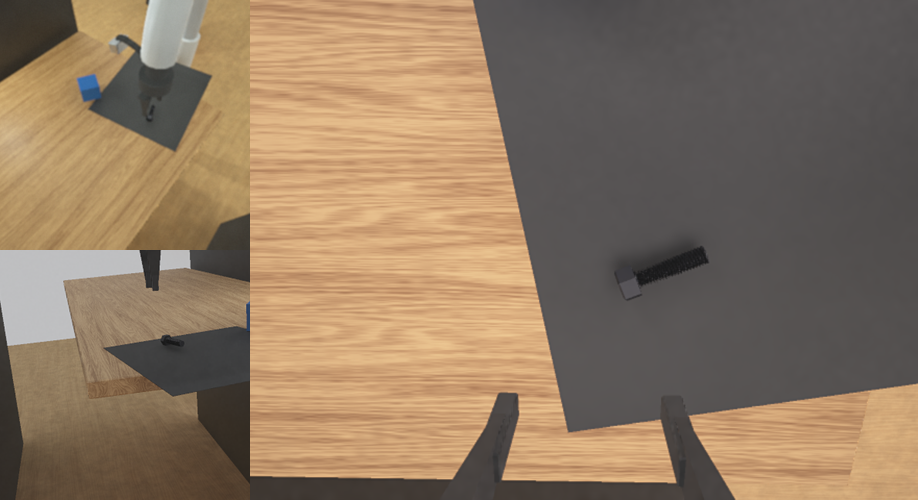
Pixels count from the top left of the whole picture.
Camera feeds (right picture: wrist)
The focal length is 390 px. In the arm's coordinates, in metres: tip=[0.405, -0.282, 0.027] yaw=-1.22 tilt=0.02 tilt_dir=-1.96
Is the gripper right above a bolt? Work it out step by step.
Bolt: at (665, 268)
Going straight down, the gripper lands at: (588, 299)
Gap right in the image ≈ 0.046 m
Gap up in the image ≈ 0.026 m
Image right, in the arm's axes = (cos(yaw), sin(yaw)) = (cos(-1.22), sin(-1.22)) = (0.344, -0.939)
Image up, in the arm's axes = (-sin(yaw), cos(yaw)) = (0.939, 0.344)
Move = gap right × image right + gap up × image up = 0.046 × (0.344, -0.939) + 0.026 × (0.939, 0.344) = (0.040, -0.034) m
Goal = tip + move = (0.405, -0.282) + (0.040, -0.034) = (0.445, -0.316) m
Length of the move = √(0.040² + (-0.034)²) = 0.052 m
Lined up (within 0.02 m)? 0.052 ≥ 0.02, so no
